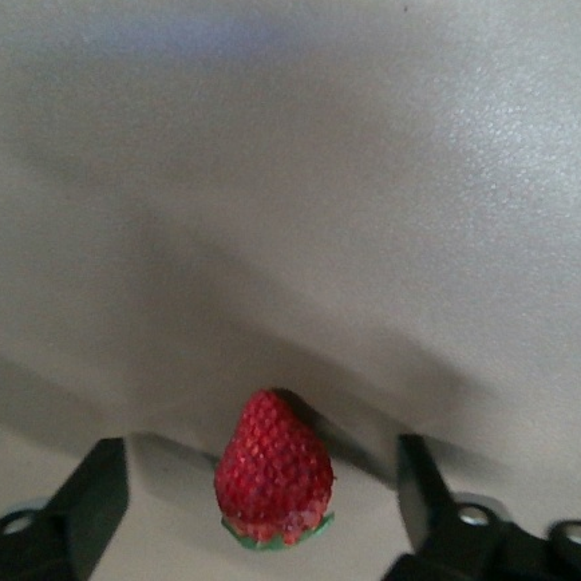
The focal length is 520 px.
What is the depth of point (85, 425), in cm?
15.2
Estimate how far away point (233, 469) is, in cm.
12.9
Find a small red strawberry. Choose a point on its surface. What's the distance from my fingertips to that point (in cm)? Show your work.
Where the fingertips would meet: pixel (262, 450), depth ≈ 16.4 cm
Small red strawberry: pixel (273, 473), depth ≈ 12.6 cm
Ahead = object depth - fingertip depth = 12.6 - 16.4 = -3.8 cm
Right of the fingertips ≈ 0.5 cm
Down from the fingertips ≈ -0.8 cm
Total distance = sqrt(ahead^2 + right^2 + down^2) = sqrt((-3.8)^2 + 0.5^2 + (-0.8)^2) = 3.9 cm
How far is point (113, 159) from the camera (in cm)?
12.7
